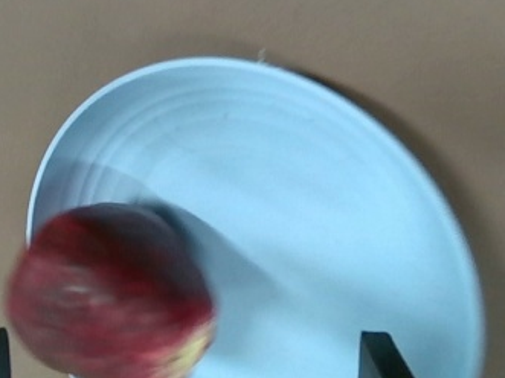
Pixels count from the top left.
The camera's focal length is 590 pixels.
1. To get my fingers lined up with the blue plate seen at [339, 273], which way and how far do I move sideways in centimeters?
5.8 to the right
2. How far must the jaws travel forward to reach the level of the blue plate seen at [339, 273] in centimeters? Leave out the unit.
7.4
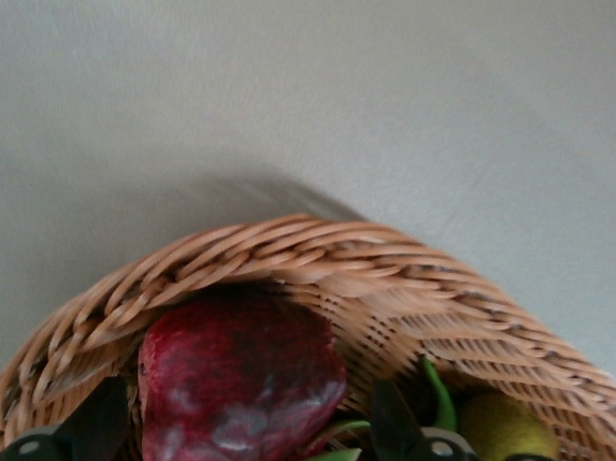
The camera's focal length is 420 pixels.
3. To get my fingers lined up with the apple, which way and how far do I move sideways in centimeters?
0.3 to the left
